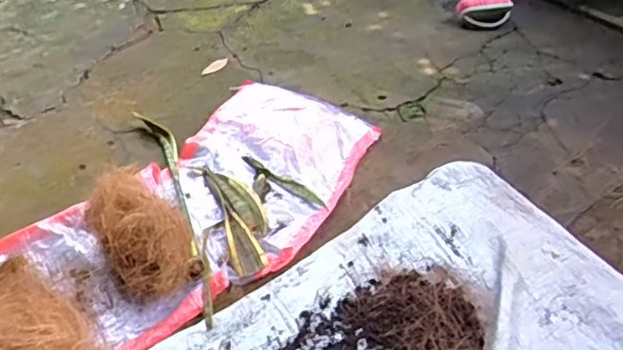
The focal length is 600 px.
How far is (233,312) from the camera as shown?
31.93 inches

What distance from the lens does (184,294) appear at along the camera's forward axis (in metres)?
0.826

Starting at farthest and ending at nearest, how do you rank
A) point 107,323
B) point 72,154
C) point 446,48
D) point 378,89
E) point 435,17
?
point 435,17 > point 446,48 > point 378,89 > point 72,154 > point 107,323

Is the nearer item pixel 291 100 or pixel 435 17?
pixel 291 100

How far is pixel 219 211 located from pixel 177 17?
739 mm

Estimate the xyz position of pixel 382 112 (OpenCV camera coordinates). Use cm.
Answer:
(14.0, -12.4, 119.5)

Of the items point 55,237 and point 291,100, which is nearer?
point 55,237

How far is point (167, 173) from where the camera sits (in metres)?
1.031

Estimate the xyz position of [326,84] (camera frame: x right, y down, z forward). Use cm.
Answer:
(3.2, -18.7, 125.0)

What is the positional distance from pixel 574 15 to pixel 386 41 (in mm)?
521

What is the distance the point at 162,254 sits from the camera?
80.9cm

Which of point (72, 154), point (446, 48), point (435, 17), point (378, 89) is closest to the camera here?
point (72, 154)

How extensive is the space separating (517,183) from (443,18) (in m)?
0.660

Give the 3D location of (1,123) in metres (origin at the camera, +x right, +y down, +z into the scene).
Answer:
(-0.602, -0.100, 1.167)

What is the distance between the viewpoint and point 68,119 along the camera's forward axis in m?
1.175

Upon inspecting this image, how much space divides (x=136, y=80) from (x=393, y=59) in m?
0.564

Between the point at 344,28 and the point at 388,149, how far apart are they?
484mm

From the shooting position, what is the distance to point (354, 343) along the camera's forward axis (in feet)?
2.550

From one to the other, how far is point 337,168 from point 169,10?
770 millimetres

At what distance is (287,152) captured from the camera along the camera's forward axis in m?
1.057

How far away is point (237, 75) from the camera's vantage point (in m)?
1.299

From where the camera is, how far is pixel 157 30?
4.788 ft
